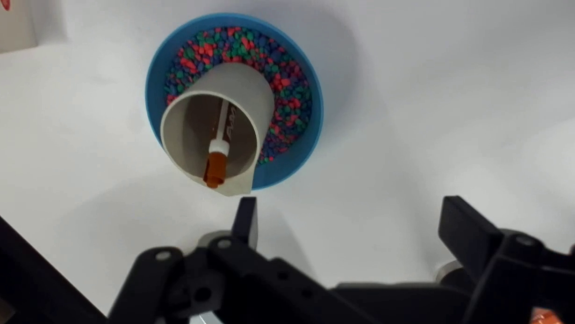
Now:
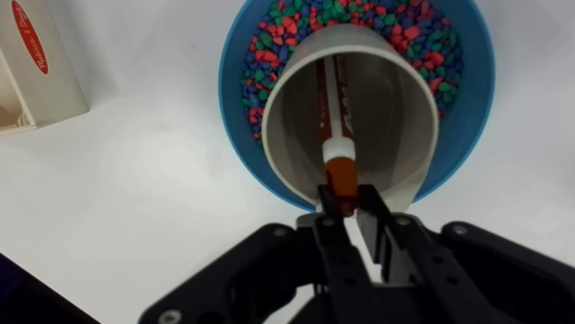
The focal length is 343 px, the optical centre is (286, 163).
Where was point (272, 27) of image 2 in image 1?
[196, 46]
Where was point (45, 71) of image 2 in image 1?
[7, 8]
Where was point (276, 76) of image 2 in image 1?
[191, 79]
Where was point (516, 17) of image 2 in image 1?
[360, 89]
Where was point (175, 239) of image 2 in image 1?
[88, 167]
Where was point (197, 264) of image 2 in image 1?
[102, 192]
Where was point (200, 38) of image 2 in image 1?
[146, 25]
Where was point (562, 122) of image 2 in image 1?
[372, 162]
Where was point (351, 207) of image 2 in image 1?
moved
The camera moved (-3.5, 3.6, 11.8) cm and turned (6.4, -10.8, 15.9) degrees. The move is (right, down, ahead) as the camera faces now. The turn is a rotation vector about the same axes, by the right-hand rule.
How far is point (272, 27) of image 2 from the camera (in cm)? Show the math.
Same point in image 1: (196, 46)
Lens distortion: small
With the camera's turn undone = (196, 46) rotated by (-6.4, 10.8, -15.9) degrees = (242, 109)
Shift in y = 109 − 27 = 82 px
Pixels from centre = 109 − 163 = -54 px
Depth = (focal length × move down − pixels from centre × move ahead) ÷ shift = (343 × 3.6 − (-54) × 11.8) ÷ 82 = (1234.8 − (-637.2)) ÷ 82 = 1872 ÷ 82 = 22.8 cm
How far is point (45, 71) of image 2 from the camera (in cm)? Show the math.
Same point in image 1: (7, 8)
Lens distortion: small
With the camera's turn undone = (7, 8) rotated by (-6.4, 10.8, -15.9) degrees = (86, 128)
Shift in y = 128 − 71 = 57 px
Pixels from centre = 128 − 163 = -35 px
Depth = (focal length × move down − pixels from centre × move ahead) ÷ shift = (343 × 3.6 − (-35) × 11.8) ÷ 57 = (1234.8 − (-413)) ÷ 57 = 1647.8 ÷ 57 = 28.9 cm
